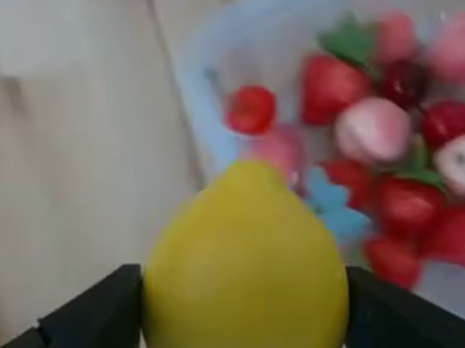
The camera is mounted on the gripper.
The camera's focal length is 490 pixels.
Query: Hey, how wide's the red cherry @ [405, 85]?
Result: 2.1 centimetres
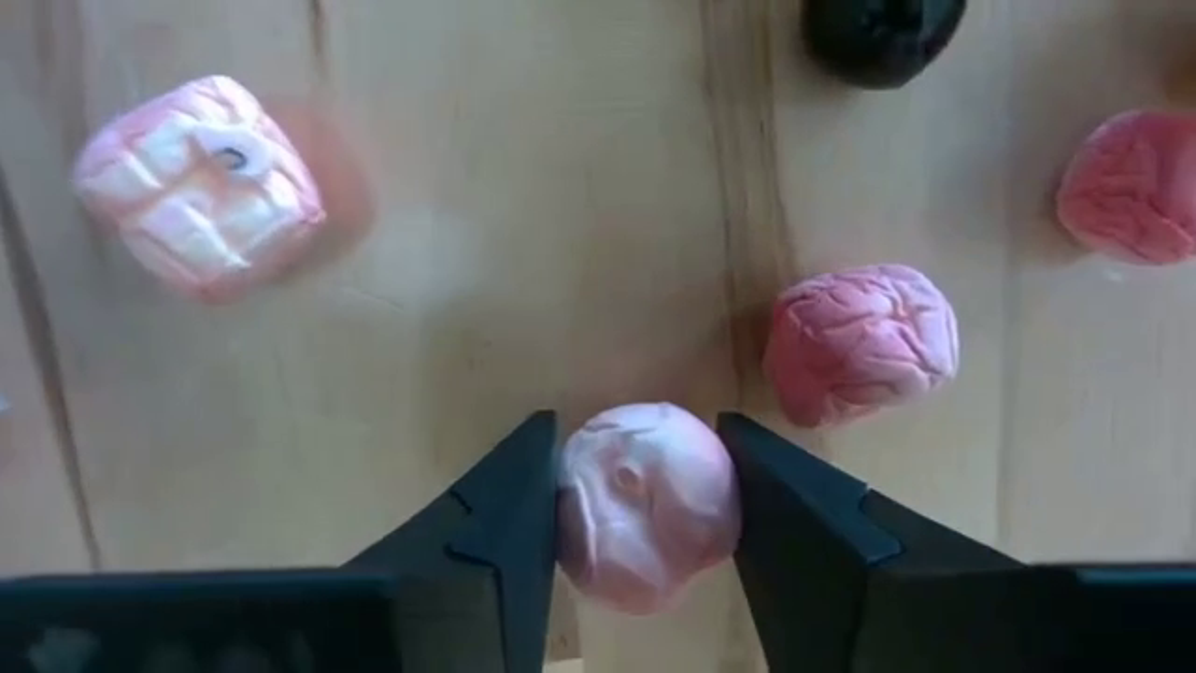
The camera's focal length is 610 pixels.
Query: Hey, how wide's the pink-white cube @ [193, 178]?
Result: 2.5 centimetres
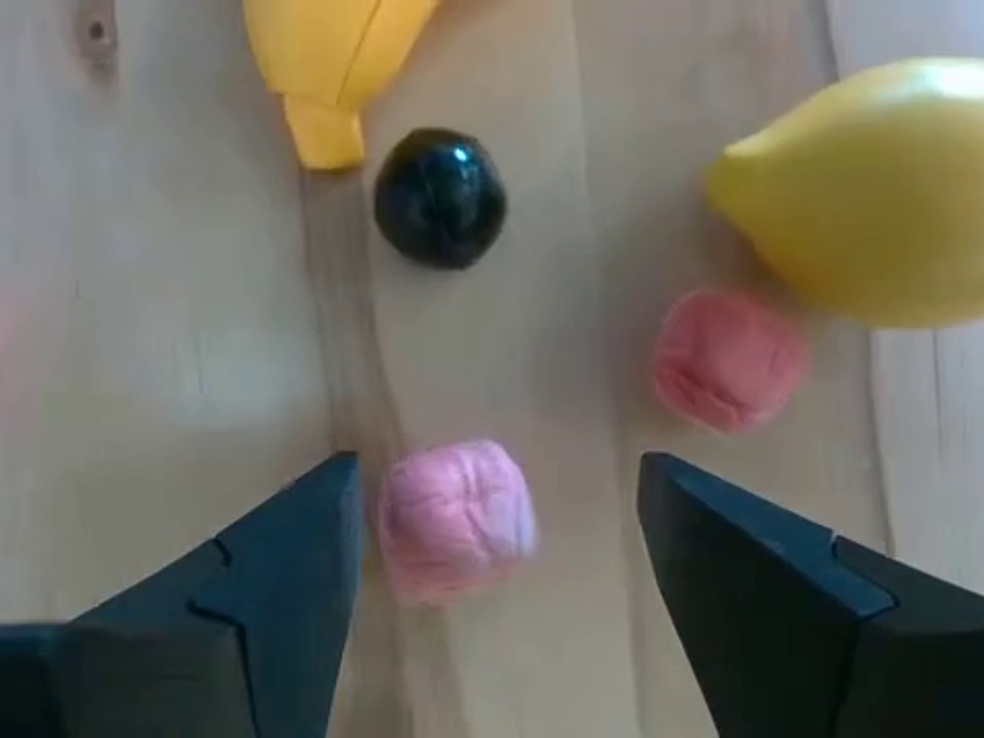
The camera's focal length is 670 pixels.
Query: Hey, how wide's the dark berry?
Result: 2.2 centimetres
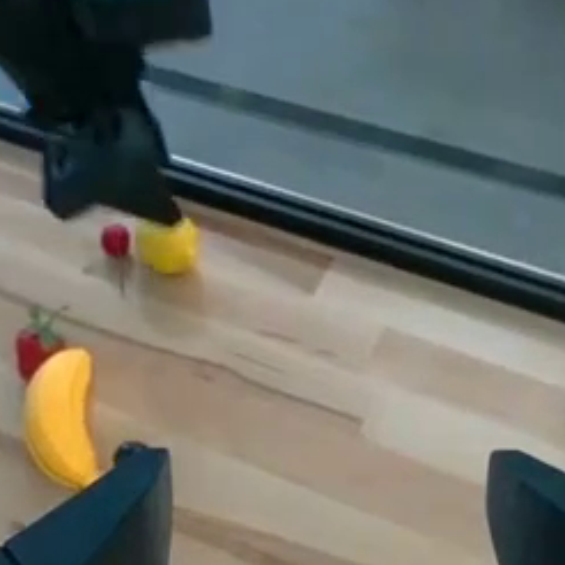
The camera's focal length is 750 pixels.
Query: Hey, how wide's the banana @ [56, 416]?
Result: 3.4 centimetres
